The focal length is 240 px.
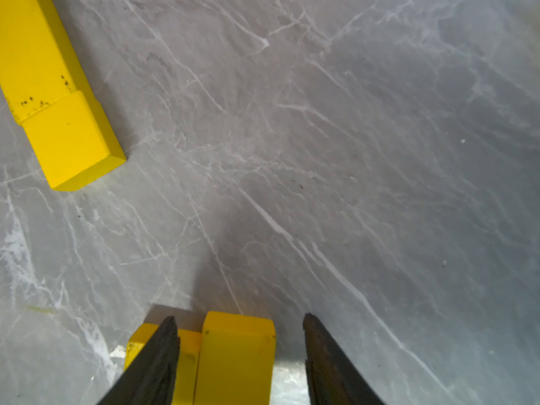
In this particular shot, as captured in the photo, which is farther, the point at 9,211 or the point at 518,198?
the point at 518,198

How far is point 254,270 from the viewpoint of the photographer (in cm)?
11.4

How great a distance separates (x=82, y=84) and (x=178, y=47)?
4.7 centimetres

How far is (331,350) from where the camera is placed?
3.07 inches

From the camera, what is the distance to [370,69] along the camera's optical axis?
11.9 centimetres

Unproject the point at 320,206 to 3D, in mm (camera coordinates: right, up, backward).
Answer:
(23, -1, -117)

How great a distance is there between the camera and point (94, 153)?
93mm

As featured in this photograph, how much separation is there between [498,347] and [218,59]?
0.178 m

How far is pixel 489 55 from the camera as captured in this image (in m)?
0.124

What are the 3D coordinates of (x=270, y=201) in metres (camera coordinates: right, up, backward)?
(0.000, 0.001, -0.115)

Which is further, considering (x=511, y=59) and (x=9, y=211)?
(x=511, y=59)

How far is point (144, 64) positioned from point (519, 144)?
0.180m

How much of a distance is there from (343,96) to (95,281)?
0.144 m

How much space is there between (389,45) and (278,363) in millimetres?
149

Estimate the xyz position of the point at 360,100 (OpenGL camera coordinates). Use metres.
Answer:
(0.042, 0.045, -0.118)

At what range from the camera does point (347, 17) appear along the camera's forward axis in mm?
118

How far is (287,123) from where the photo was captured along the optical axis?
11.5cm

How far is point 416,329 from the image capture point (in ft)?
0.395

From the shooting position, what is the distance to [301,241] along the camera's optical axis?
11.6 cm

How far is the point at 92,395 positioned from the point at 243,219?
0.105 m
